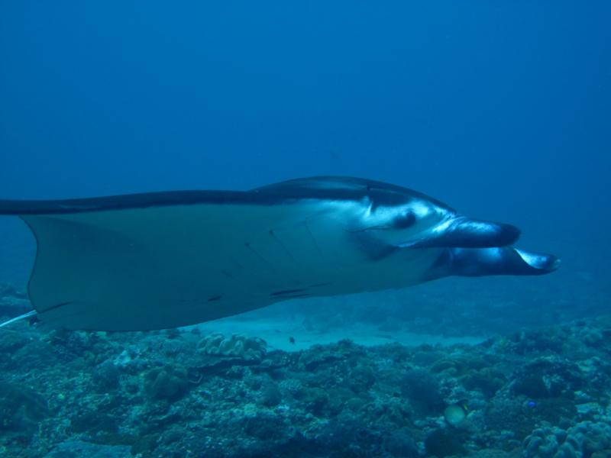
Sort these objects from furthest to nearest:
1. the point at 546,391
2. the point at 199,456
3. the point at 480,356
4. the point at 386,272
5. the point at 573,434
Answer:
the point at 480,356 > the point at 546,391 > the point at 573,434 > the point at 199,456 > the point at 386,272

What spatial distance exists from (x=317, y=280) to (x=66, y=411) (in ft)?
11.5

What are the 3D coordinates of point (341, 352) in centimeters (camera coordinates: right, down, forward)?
(55, 187, 595)

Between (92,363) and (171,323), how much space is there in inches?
108

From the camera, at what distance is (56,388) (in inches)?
173

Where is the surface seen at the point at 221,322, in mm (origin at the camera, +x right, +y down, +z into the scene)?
(-2888, 3231, 13586)

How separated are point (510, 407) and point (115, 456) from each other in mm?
3798

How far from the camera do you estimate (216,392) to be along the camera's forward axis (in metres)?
4.18

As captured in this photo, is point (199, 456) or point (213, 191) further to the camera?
point (199, 456)

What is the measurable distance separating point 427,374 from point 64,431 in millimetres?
4000

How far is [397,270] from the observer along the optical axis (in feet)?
6.96

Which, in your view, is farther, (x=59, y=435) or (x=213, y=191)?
(x=59, y=435)

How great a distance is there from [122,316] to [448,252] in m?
2.16

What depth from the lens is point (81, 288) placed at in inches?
90.9

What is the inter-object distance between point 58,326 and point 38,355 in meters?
3.38

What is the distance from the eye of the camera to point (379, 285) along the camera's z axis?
2.30 metres

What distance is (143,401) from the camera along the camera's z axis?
13.5 ft

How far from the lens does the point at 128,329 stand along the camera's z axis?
2908 mm

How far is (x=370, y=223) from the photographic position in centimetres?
184

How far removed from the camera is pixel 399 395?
484 centimetres

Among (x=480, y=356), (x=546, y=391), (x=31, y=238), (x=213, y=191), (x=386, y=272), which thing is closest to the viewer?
(x=213, y=191)

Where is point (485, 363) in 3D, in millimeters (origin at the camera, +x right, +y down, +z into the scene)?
(2834, 2124, 6199)

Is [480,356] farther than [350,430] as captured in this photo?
Yes
